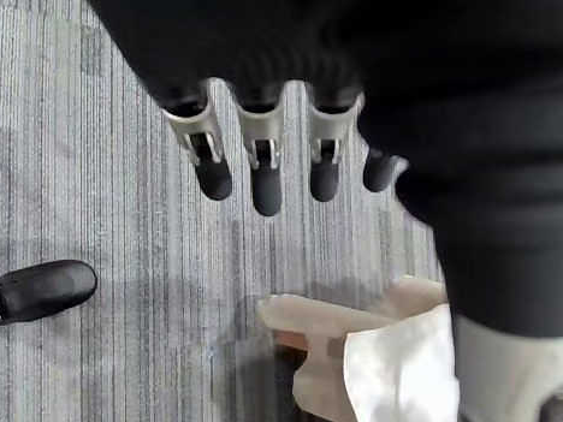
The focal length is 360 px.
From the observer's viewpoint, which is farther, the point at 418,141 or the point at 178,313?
the point at 178,313

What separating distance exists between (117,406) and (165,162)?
1.258ft

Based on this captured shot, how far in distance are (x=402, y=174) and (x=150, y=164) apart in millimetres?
592

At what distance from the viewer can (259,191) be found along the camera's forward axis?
0.579 feet

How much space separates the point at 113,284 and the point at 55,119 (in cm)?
25.1

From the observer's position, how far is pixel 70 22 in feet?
1.965

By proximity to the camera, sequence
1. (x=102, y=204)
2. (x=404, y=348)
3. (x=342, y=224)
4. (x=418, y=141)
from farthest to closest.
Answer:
(x=342, y=224) > (x=102, y=204) > (x=404, y=348) > (x=418, y=141)

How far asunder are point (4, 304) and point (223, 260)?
0.298 metres

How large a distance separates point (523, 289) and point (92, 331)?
0.595 metres

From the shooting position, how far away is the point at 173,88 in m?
0.102

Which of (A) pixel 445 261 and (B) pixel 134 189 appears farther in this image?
(B) pixel 134 189

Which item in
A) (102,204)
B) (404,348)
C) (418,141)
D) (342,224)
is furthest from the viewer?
(342,224)

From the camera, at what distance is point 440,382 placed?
282 mm

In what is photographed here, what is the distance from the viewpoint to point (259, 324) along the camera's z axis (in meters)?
0.641

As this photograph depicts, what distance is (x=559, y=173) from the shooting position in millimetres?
51

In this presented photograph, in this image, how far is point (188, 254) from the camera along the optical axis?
0.611m

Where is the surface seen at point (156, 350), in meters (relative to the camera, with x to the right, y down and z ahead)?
(-0.195, 0.220, 0.565)

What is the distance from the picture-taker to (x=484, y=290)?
0.063m

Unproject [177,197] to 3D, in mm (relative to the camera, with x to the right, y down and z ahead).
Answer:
(-170, -20, 620)

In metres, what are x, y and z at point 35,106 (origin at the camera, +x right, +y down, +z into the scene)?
(-0.345, -0.144, 0.558)

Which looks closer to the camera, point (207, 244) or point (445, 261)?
point (445, 261)

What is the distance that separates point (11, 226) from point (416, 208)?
595 millimetres

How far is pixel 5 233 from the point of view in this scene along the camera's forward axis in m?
0.515
